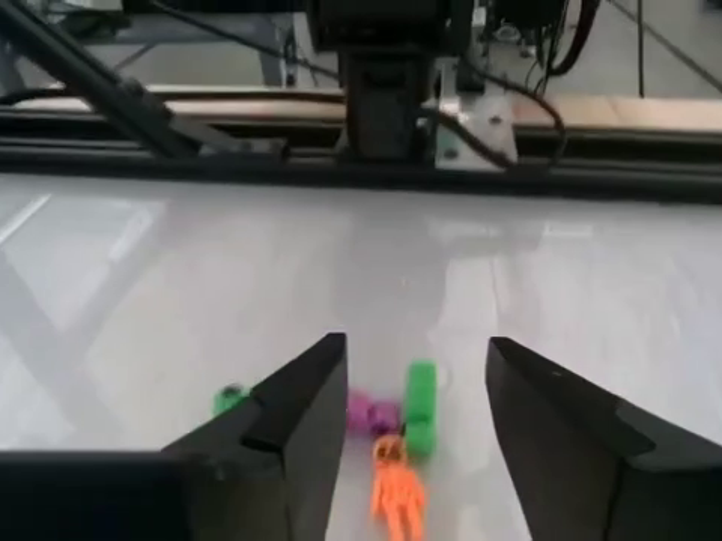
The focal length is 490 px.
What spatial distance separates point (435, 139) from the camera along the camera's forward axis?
34.8 centimetres

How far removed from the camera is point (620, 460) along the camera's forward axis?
0.06m

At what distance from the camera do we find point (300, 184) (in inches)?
14.66

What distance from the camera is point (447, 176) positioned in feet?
1.15

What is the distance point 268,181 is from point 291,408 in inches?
12.59

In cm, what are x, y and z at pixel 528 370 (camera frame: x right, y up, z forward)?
(3.2, -1.9, 9.3)

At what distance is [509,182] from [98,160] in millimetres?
319

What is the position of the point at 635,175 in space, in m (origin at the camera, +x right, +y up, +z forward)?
(0.198, 0.069, 0.346)

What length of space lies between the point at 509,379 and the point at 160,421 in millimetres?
195

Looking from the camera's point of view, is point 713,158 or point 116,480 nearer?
point 116,480

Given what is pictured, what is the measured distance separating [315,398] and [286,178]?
31.2cm

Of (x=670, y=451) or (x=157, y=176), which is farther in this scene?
(x=157, y=176)

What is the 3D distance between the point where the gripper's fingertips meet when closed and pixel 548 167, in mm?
285

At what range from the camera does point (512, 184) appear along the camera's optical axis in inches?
13.81

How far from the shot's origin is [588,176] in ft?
1.13

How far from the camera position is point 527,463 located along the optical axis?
9.6cm

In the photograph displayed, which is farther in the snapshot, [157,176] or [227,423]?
[157,176]

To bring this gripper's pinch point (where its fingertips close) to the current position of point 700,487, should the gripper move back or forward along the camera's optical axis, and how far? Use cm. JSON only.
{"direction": "back", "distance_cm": 5.8}

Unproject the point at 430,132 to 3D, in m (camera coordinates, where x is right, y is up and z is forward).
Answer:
(0.049, 0.097, 0.344)

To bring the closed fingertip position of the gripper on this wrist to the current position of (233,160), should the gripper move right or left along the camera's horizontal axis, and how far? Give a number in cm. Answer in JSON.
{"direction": "left", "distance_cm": 10.8}

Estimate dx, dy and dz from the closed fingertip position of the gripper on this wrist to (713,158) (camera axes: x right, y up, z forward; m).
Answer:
(0.261, 0.106, 0.262)

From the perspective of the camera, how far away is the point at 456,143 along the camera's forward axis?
34.9 centimetres

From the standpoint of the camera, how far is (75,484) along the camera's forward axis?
0.117 ft

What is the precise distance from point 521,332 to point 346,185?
0.553 ft

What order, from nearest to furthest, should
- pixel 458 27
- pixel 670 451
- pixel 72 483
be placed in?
1. pixel 72 483
2. pixel 670 451
3. pixel 458 27

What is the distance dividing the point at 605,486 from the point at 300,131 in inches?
14.49

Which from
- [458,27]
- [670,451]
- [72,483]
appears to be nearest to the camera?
[72,483]
